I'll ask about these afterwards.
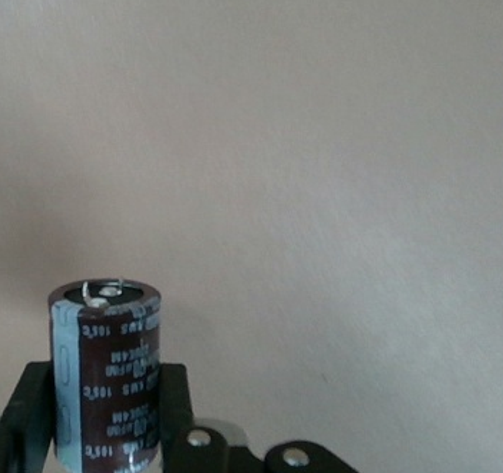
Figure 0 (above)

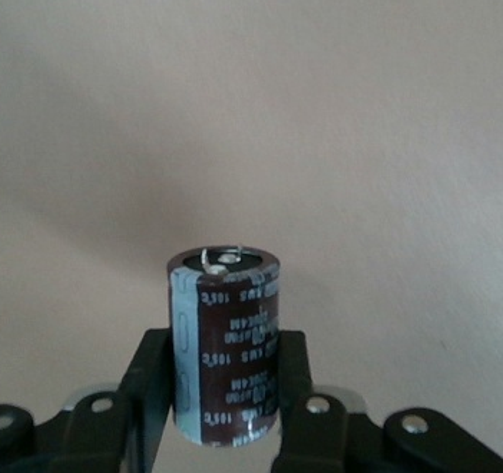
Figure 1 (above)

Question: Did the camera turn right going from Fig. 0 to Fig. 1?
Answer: no

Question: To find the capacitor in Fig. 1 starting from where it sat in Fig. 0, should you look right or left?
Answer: right

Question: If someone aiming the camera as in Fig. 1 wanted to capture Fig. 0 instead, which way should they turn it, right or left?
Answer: right

